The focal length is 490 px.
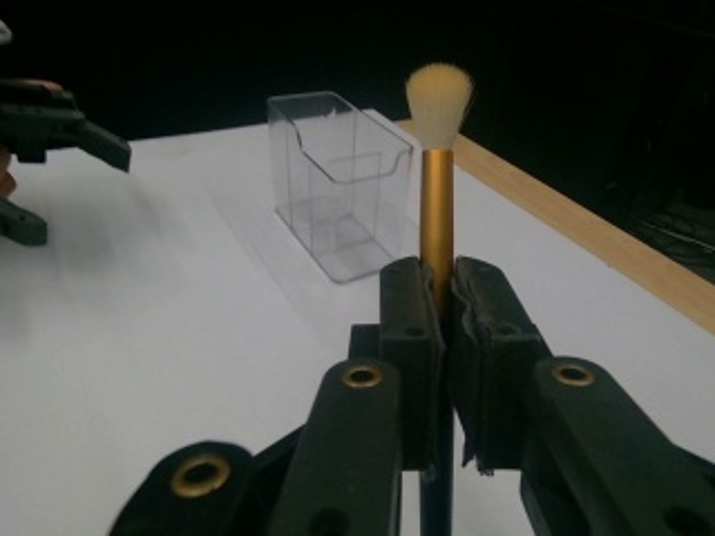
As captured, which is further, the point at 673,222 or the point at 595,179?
the point at 673,222

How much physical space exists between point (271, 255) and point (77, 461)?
0.641 ft

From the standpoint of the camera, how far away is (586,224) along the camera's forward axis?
500 millimetres

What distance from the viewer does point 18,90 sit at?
1.201ft

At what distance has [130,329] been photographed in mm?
329

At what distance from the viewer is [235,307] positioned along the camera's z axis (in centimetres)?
35.0

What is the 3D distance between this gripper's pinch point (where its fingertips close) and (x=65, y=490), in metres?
0.227

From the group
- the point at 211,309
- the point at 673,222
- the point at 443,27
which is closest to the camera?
the point at 211,309

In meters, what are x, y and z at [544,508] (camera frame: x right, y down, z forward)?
(0.025, 0.033, 0.064)

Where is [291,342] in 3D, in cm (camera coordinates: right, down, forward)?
(-4.3, 4.9, 32.5)

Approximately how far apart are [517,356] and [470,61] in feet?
5.261

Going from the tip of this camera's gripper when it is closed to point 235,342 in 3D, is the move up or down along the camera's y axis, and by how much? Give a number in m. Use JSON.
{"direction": "down", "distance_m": 0.042}

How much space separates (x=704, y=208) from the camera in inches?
69.44

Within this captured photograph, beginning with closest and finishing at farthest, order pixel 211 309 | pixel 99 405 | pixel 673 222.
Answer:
pixel 99 405
pixel 211 309
pixel 673 222

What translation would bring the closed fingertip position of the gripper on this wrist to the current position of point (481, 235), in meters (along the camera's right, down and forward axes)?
(0.097, -0.036, 0.328)

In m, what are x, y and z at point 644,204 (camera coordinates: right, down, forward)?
(0.985, -0.219, 1.589)

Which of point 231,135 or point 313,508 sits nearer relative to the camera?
point 313,508

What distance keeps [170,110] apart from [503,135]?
40.34 inches

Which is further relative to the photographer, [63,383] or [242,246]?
[242,246]

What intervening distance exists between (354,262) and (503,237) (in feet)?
0.507

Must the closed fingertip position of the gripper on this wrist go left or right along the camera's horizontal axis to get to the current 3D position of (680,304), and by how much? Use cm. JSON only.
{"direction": "right", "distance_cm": 26.6}

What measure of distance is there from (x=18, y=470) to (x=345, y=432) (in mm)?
267

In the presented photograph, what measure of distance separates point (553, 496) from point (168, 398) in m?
0.264

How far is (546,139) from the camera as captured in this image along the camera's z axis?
5.100 feet

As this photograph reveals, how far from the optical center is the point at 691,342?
33.9cm

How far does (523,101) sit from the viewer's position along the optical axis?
1508mm

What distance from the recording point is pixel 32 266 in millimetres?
374
